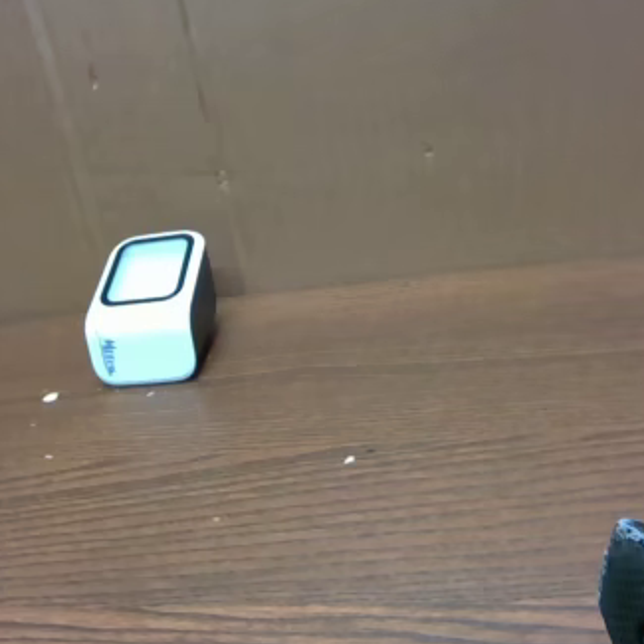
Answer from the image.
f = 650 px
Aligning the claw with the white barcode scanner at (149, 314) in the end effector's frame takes 11 centimetres left and 14 centimetres down.
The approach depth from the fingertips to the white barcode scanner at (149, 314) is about 39 centimetres.
